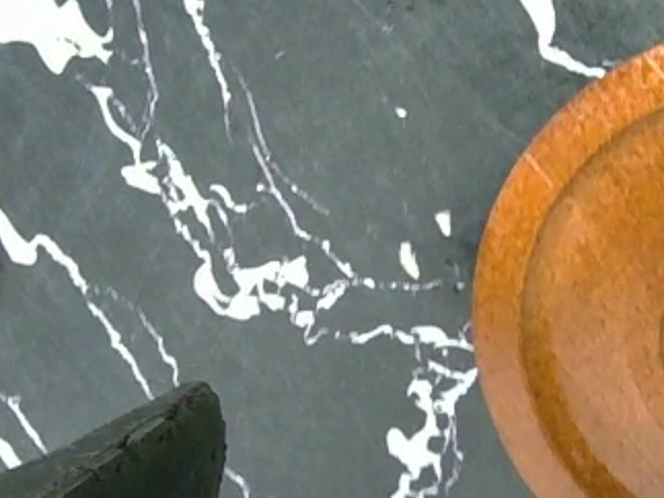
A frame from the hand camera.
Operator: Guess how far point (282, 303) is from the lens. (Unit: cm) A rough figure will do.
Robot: 20 cm
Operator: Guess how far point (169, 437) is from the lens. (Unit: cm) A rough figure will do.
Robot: 13 cm
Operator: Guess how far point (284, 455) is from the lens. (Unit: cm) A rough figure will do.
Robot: 21 cm
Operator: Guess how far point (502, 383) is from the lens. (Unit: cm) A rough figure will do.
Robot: 17 cm
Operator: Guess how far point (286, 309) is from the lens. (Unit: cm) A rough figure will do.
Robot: 20 cm
